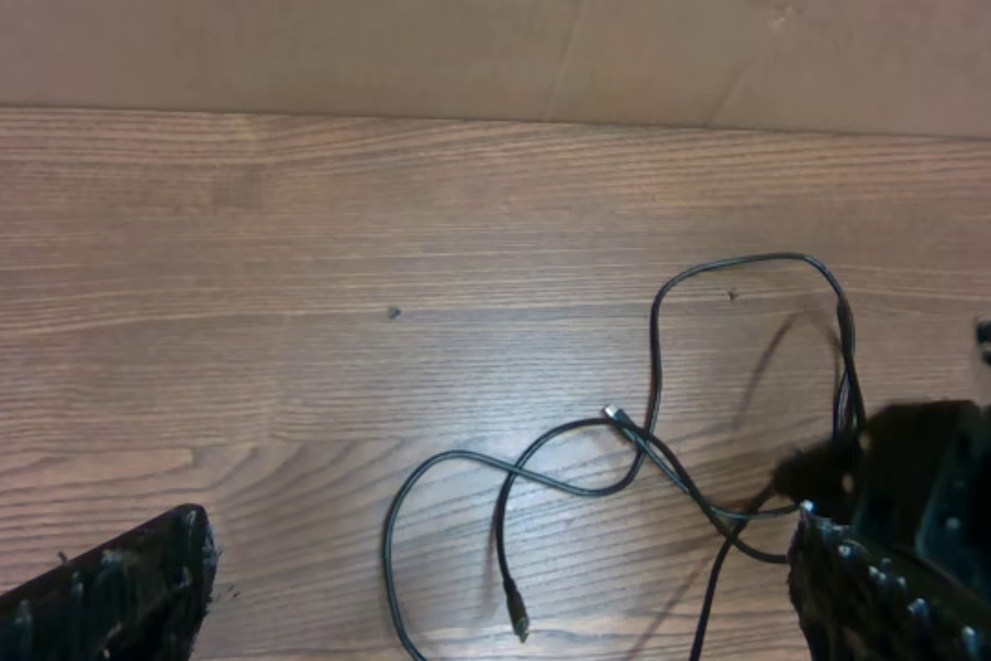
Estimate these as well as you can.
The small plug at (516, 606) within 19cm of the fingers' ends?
No.

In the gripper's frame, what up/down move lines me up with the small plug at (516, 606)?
Down by 25.2cm.

